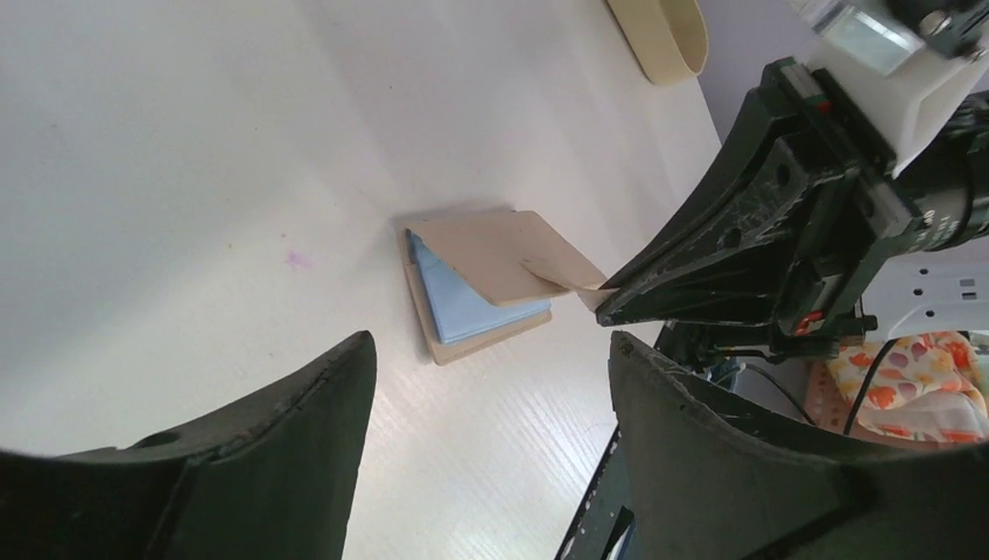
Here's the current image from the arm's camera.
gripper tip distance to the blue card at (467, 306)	5.8 in
